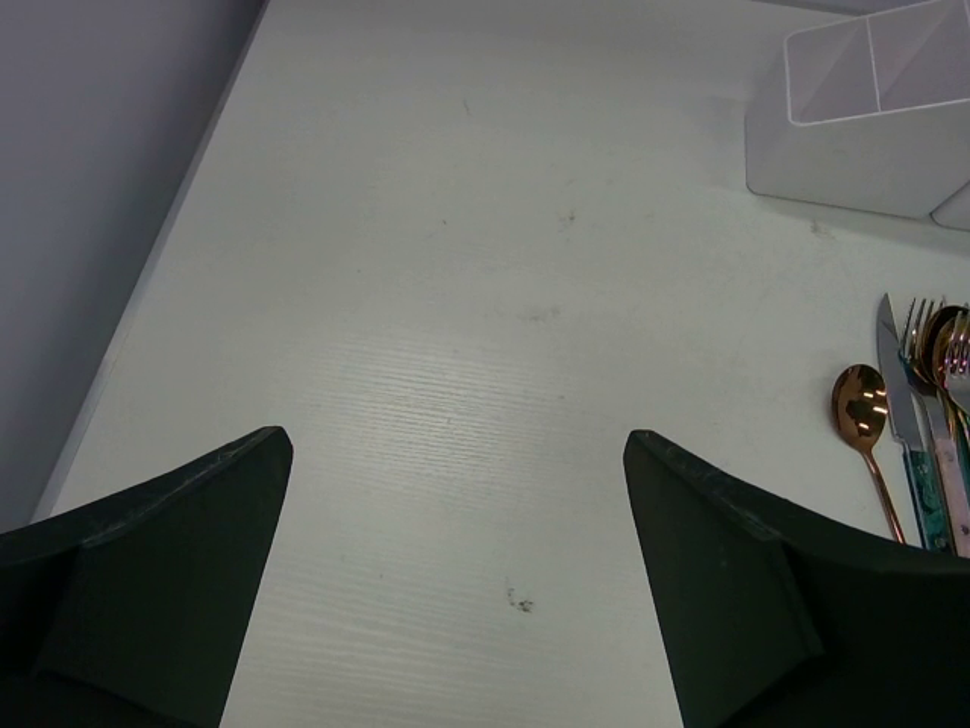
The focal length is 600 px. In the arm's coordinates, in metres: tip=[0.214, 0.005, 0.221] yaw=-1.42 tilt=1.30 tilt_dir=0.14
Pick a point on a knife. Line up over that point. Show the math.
Knife: at (920, 473)
Spot straight below the gripper: (451, 549)
Error right in the image ≈ 0.294 m
Error up in the image ≈ 0.047 m
Image right, in the arm's axes = (cos(yaw), sin(yaw)) = (cos(-1.42), sin(-1.42)) = (0.150, -0.989)
Image up, in the arm's axes = (-sin(yaw), cos(yaw)) = (0.989, 0.150)
Move = error right × image right + error up × image up = 0.294 × (0.150, -0.989) + 0.047 × (0.989, 0.150) = (0.091, -0.284) m
Target = tip + move = (0.214, 0.005) + (0.091, -0.284) = (0.305, -0.279) m
Distance to move = √(0.091² + (-0.284)²) = 0.298 m
Lined up before moving (within 0.02 m)? 0.298 ≥ 0.02, so no
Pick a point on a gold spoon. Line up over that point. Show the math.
Gold spoon: at (860, 410)
Spot straight below the gripper: (451, 549)
Error right in the image ≈ 0.254 m
Error up in the image ≈ 0.084 m
Image right, in the arm's axes = (cos(yaw), sin(yaw)) = (cos(-1.42), sin(-1.42)) = (0.150, -0.989)
Image up, in the arm's axes = (-sin(yaw), cos(yaw)) = (0.989, 0.150)
Move = error right × image right + error up × image up = 0.254 × (0.150, -0.989) + 0.084 × (0.989, 0.150) = (0.121, -0.239) m
Target = tip + move = (0.214, 0.005) + (0.121, -0.239) = (0.335, -0.234) m
Distance to move = √(0.121² + (-0.239)²) = 0.268 m
Lined up before moving (within 0.02 m)? 0.268 ≥ 0.02, so no
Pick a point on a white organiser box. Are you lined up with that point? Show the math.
White organiser box: at (857, 122)
Spot straight below the gripper: (451, 549)
Error right in the image ≈ 0.257 m
Error up in the image ≈ 0.260 m
Image right, in the arm's axes = (cos(yaw), sin(yaw)) = (cos(-1.42), sin(-1.42)) = (0.150, -0.989)
Image up, in the arm's axes = (-sin(yaw), cos(yaw)) = (0.989, 0.150)
Move = error right × image right + error up × image up = 0.257 × (0.150, -0.989) + 0.260 × (0.989, 0.150) = (0.296, -0.215) m
Target = tip + move = (0.214, 0.005) + (0.296, -0.215) = (0.510, -0.210) m
Distance to move = √(0.296² + (-0.215)²) = 0.366 m
Lined up (within 0.02 m)? 0.366 ≥ 0.02, so no
